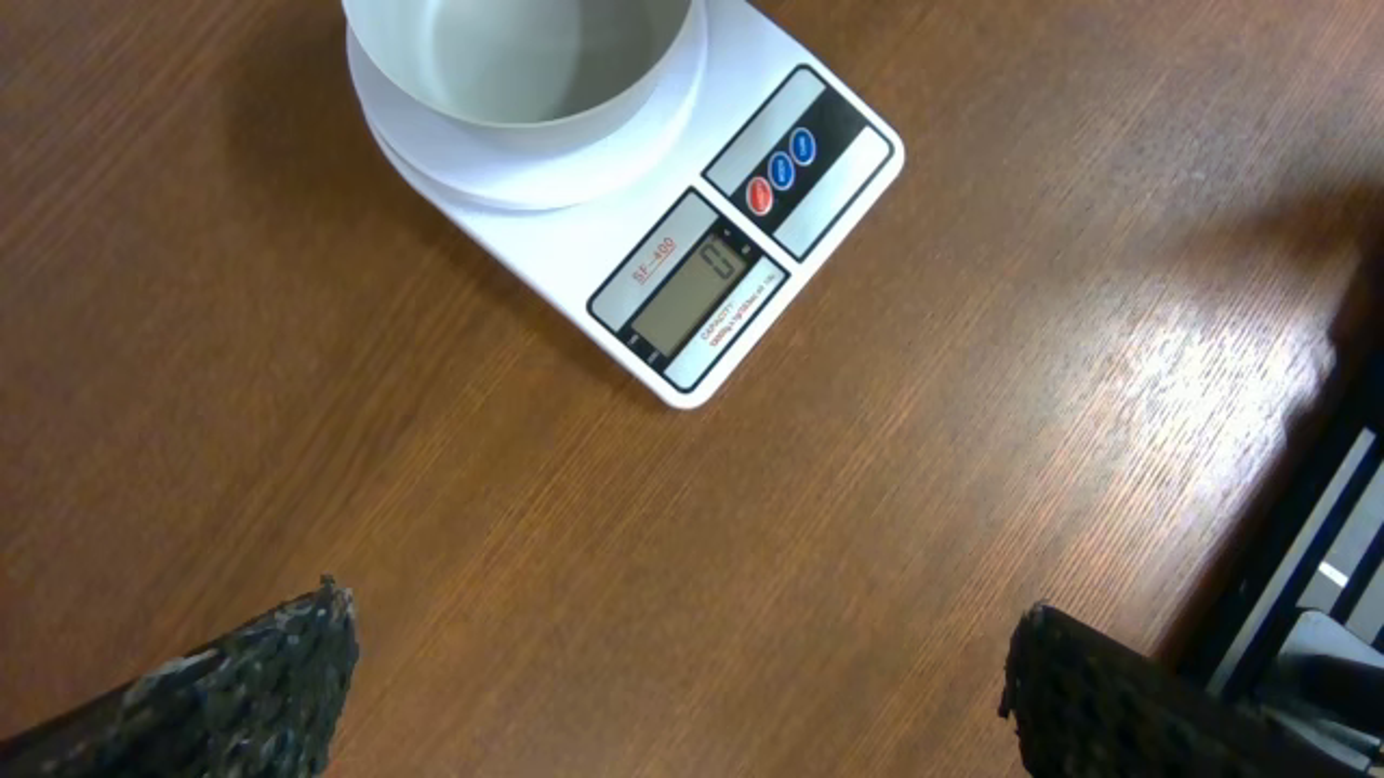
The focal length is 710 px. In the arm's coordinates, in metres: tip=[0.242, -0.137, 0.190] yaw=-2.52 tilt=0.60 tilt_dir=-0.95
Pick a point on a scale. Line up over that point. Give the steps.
Scale: pixel (671, 227)
Spot straight below the gripper: (687, 539)
Error right in the image: about -0.008 m
Error up in the image: about 0.126 m
Image right, in the arm's axes = (cos(yaw), sin(yaw)) = (cos(-2.52), sin(-2.52)) = (-0.813, -0.582)
Image up, in the arm's axes = (-sin(yaw), cos(yaw)) = (0.582, -0.813)
Move = error right * image right + error up * image up = -0.008 * (-0.813, -0.582) + 0.126 * (0.582, -0.813) = (0.080, -0.098) m
New position = tip + move = (0.242, -0.137) + (0.080, -0.098) = (0.322, -0.235) m
Distance to move = sqrt(0.080^2 + (-0.098)^2) = 0.127 m
Already lined up (within 0.02 m)? 0.127 >= 0.02, so no
